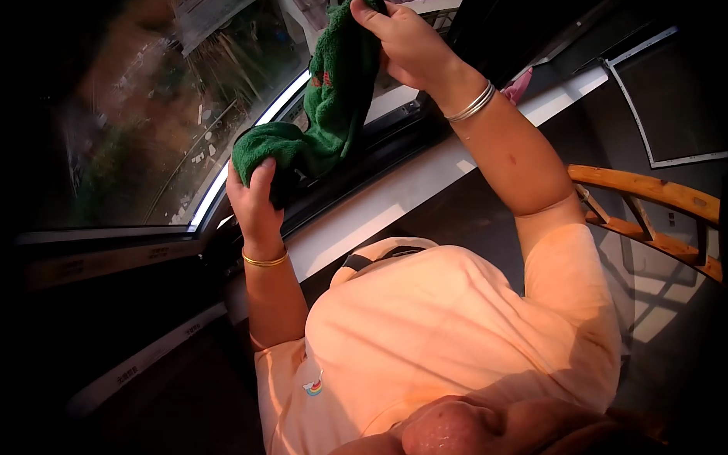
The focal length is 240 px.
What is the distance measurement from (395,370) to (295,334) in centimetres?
18.9

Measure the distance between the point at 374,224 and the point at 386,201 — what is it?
5.6cm

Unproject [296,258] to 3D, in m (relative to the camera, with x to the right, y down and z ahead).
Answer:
(-0.146, 0.067, 0.500)

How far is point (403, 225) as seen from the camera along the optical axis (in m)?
2.349

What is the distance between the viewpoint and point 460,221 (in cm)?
226.2

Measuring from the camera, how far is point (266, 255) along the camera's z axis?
271 millimetres

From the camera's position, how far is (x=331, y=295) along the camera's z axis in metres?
0.293

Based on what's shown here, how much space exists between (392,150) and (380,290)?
301mm

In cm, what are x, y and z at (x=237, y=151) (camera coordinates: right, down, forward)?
(-13.7, -8.2, 22.1)

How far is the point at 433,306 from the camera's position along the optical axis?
226 millimetres

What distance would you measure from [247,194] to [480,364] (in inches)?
10.91

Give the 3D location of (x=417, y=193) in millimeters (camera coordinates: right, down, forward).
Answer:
(118, -76, 514)

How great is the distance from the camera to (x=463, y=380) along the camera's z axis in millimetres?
152

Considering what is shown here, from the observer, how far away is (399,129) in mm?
434

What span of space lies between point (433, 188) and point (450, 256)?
11.17 inches

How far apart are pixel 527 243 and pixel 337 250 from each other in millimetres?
375

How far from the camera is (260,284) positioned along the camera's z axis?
0.950 ft

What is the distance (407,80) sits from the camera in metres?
0.213
